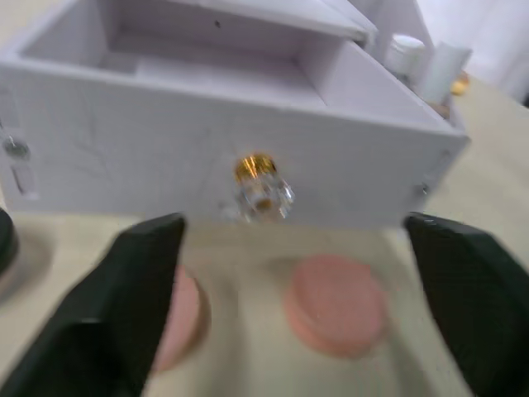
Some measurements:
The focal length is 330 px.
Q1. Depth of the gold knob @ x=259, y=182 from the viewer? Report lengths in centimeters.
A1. Close to 9.8 centimeters.

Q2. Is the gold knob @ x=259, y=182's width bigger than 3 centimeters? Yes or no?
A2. No.

